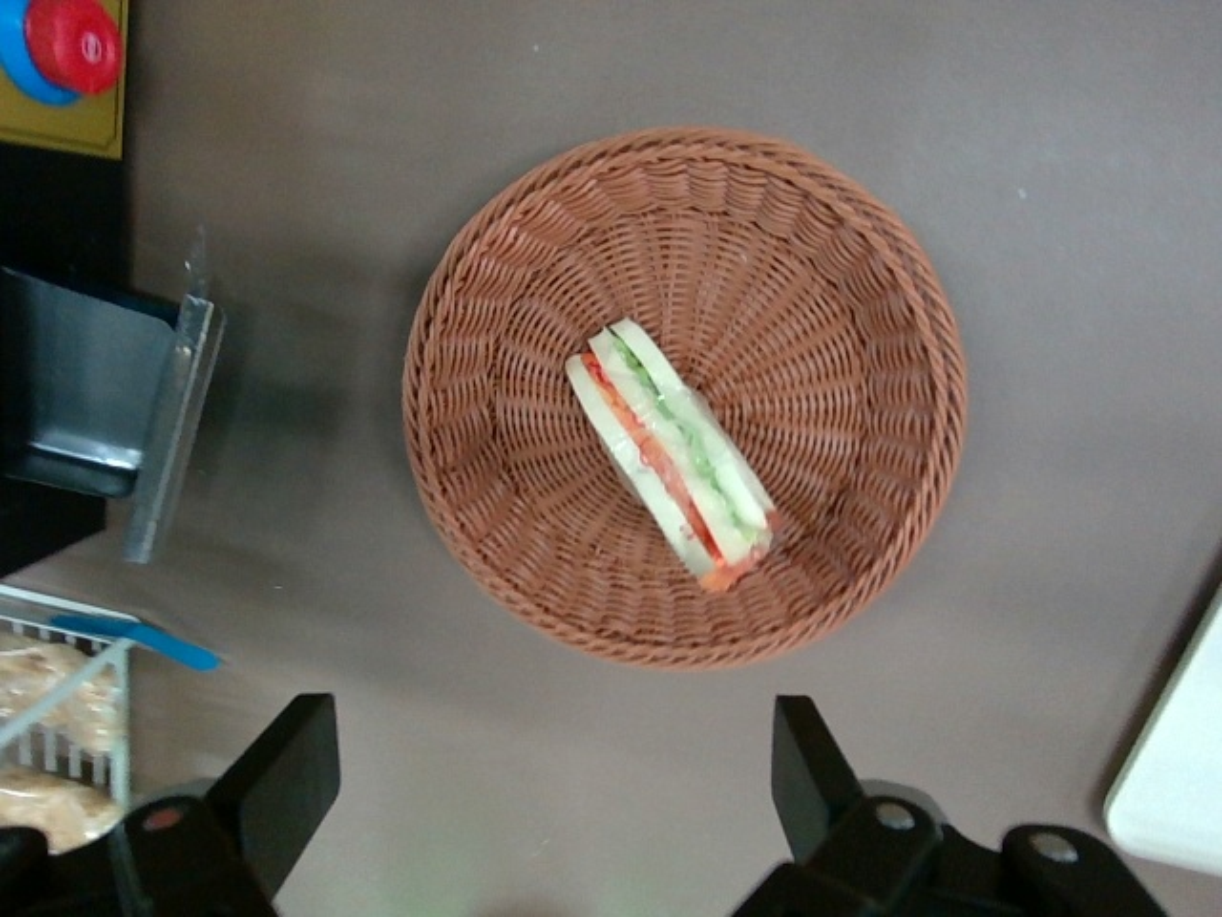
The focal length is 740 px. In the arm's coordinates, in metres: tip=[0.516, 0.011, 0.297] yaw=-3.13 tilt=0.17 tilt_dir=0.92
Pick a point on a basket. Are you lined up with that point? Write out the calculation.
Basket: at (795, 304)
Going straight down, the gripper lands at: (634, 448)
Gap right in the picture ≈ 0.082 m
Gap up in the picture ≈ 0.063 m
Picture right, in the arm's axes = (cos(yaw), sin(yaw)) = (cos(-3.13), sin(-3.13)) = (-1.000, -0.012)
Picture up, in the arm's axes = (-sin(yaw), cos(yaw)) = (0.012, -1.000)
Move = gap right × picture right + gap up × picture up = 0.082 × (-1.000, -0.012) + 0.063 × (0.012, -1.000) = (-0.081, -0.064) m
Target = tip + move = (0.516, 0.011) + (-0.081, -0.064) = (0.435, -0.053) m
Distance to move = √((-0.081)² + (-0.064)²) = 0.103 m
Lined up (within 0.02 m)? 0.103 ≥ 0.02, so no
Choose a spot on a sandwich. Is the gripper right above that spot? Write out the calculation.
Sandwich: at (659, 430)
Going straight down, the gripper lands at: (634, 448)
Gap right in the picture ≈ 0.012 m
Gap up in the picture ≈ 0.008 m
Picture right, in the arm's axes = (cos(yaw), sin(yaw)) = (cos(-3.13), sin(-3.13)) = (-1.000, -0.012)
Picture up, in the arm's axes = (-sin(yaw), cos(yaw)) = (0.012, -1.000)
Move = gap right × picture right + gap up × picture up = 0.012 × (-1.000, -0.012) + 0.008 × (0.012, -1.000) = (-0.012, -0.008) m
Target = tip + move = (0.516, 0.011) + (-0.012, -0.008) = (0.504, 0.003) m
Distance to move = √((-0.012)² + (-0.008)²) = 0.014 m
Lined up (within 0.02 m)? 0.014 < 0.02, so yes
